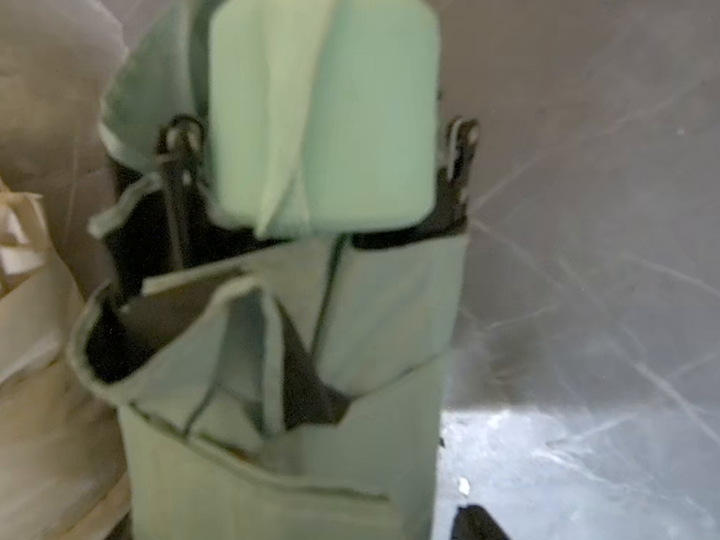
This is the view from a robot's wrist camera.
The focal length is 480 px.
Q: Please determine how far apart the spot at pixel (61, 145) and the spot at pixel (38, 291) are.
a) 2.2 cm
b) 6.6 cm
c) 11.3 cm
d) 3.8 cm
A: d) 3.8 cm
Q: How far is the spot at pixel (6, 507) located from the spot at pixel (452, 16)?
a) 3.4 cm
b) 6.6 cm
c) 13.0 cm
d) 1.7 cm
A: c) 13.0 cm
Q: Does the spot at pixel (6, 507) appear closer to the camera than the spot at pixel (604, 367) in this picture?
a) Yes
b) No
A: a) Yes
